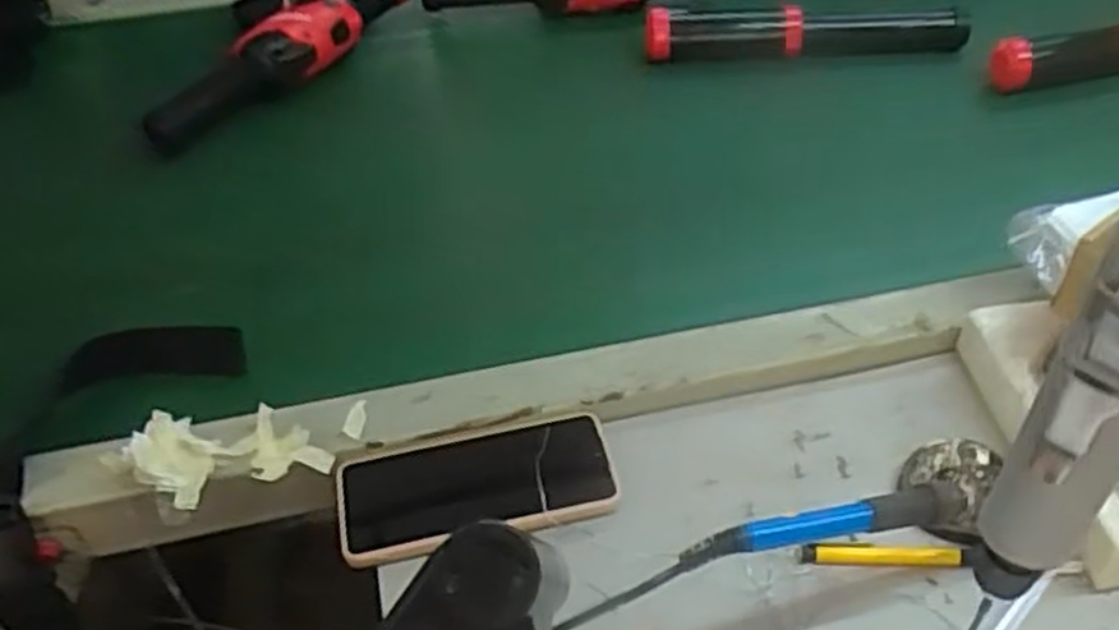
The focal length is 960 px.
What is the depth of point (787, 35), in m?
0.884
